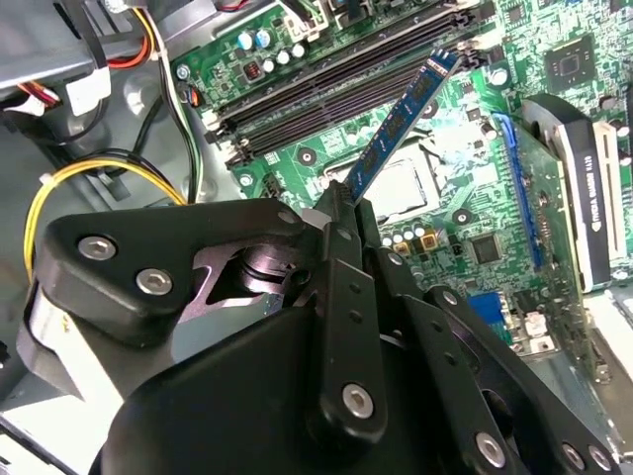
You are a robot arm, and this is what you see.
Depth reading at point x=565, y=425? ~0.09 metres
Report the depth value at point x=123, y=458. ~0.05 metres
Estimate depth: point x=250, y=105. ~0.21 metres
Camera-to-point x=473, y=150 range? ~0.23 metres
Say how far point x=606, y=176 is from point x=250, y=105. ~0.20 metres
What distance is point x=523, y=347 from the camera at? ~0.26 metres
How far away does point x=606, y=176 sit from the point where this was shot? ~0.21 metres
